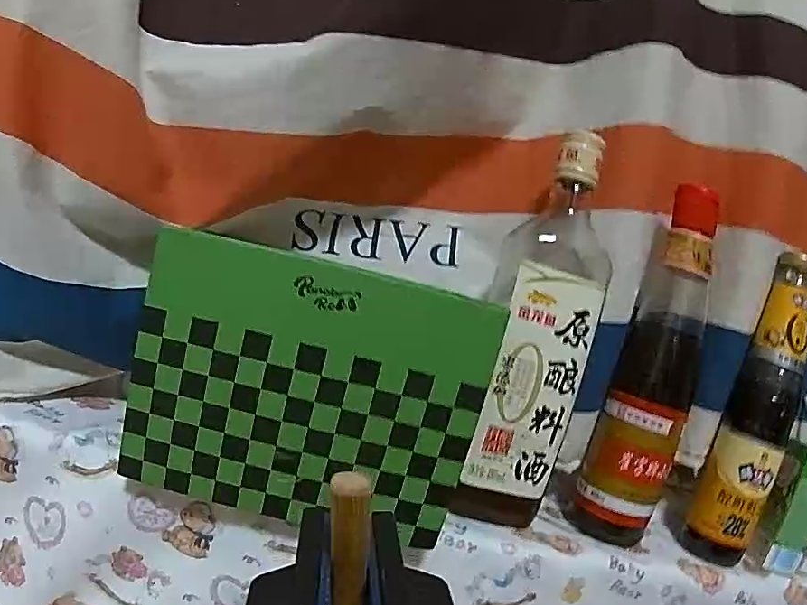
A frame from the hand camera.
Does the green checkered box at column 308, row 376 measure less than 11 cm from side to side? Write 1 for yes and 0 for no. Answer: 0
